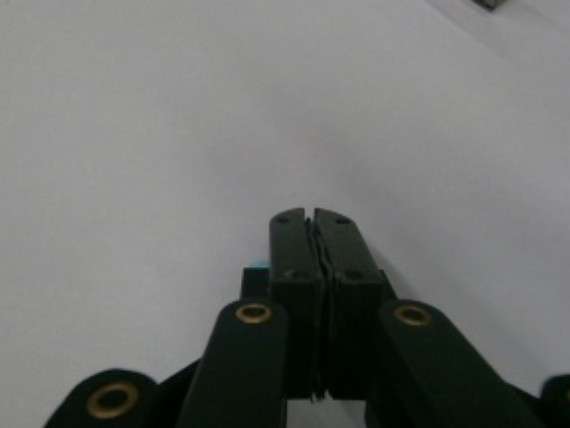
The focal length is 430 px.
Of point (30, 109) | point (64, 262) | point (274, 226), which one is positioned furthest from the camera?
point (30, 109)

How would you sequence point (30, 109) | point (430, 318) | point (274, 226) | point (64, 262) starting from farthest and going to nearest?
point (30, 109) → point (64, 262) → point (274, 226) → point (430, 318)

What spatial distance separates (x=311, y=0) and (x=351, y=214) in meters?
0.09

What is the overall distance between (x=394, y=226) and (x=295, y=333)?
0.05 meters

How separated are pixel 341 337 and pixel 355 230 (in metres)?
0.02

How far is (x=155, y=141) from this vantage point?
129 millimetres

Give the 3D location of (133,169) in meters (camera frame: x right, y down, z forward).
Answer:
(-0.045, -0.013, 0.125)

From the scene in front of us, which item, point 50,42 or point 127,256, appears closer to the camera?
point 127,256

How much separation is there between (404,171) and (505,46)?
0.06 metres

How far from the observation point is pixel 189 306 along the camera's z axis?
108 mm

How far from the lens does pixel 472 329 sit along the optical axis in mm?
109

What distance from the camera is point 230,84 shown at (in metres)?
0.14

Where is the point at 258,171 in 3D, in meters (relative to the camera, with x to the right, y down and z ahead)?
(-0.008, -0.012, 0.125)

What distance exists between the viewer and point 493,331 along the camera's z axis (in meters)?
0.11

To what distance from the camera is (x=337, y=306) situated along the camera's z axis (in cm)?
7.4

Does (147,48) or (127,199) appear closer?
(127,199)

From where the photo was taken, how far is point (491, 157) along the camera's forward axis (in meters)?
0.13

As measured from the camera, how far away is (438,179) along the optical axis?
0.13 meters

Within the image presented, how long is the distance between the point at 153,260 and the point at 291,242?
46 millimetres

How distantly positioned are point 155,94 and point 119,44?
0.087 ft

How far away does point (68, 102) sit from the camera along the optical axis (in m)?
0.14

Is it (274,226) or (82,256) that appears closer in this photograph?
(274,226)

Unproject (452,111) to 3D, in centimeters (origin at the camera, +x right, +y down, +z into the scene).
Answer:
(5.2, -3.2, 13.6)
